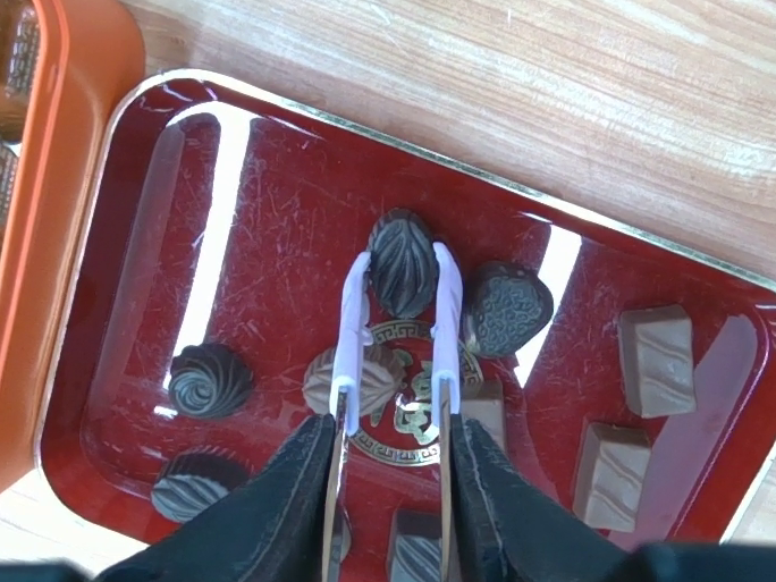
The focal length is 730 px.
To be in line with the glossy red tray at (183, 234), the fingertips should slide 7 centimetres left.
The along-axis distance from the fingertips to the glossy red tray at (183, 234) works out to 11 centimetres.
